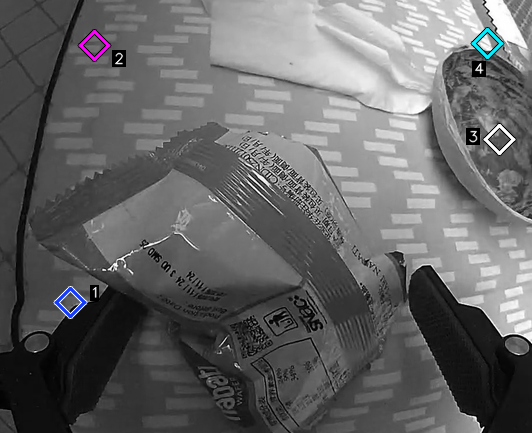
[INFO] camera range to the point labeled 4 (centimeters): 21.2
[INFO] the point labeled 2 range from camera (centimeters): 14.1
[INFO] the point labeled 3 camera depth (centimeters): 17.5
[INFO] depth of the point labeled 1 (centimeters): 11.3
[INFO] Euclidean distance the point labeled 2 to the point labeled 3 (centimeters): 22.5
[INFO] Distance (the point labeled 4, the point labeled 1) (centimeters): 30.3
